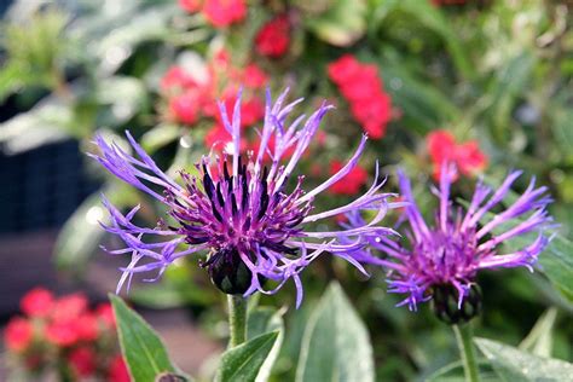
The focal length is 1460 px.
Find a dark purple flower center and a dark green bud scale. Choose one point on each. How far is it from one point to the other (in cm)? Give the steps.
Dark purple flower center: pixel (238, 221), depth ≈ 30.9 cm
Dark green bud scale: pixel (451, 304), depth ≈ 33.1 cm
Gap across the image ≈ 5.1 cm
Depth gap = 33.1 - 30.9 = 2.2 cm
Straight-line distance = √(gap across the image² + depth gap²) = √(5.1² + 2.2²) = 5.6 cm
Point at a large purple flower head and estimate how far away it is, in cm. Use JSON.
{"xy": [239, 208], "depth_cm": 31.3}
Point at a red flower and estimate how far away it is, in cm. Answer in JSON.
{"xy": [363, 93], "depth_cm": 49.8}
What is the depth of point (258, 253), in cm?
30.3
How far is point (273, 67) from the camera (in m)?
0.539
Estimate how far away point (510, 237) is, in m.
0.331
